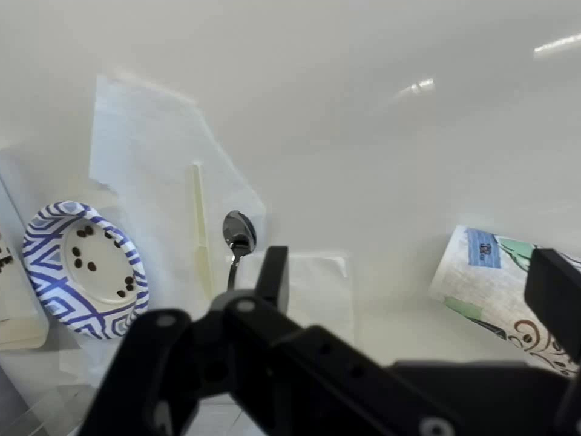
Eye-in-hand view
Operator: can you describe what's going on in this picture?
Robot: a black gripper is over a shiny white surface with a few items spread around. on the left there's a patterned paper bowl with some small dark bits in it, next to a spoon and a pale thin stick lying on white paper. on the right, a paper cup-like item with a swirly print lies on its side, partly hidden by the gripper.
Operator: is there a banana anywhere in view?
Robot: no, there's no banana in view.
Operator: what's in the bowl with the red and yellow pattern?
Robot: the bowl's pattern is actually blue and white, and it has a few small dark bean-like pieces in it.
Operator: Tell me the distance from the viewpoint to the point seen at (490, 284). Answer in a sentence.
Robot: That's 29.2 centimeters.
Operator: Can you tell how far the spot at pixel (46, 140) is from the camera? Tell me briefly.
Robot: 47.1 centimeters from the camera.
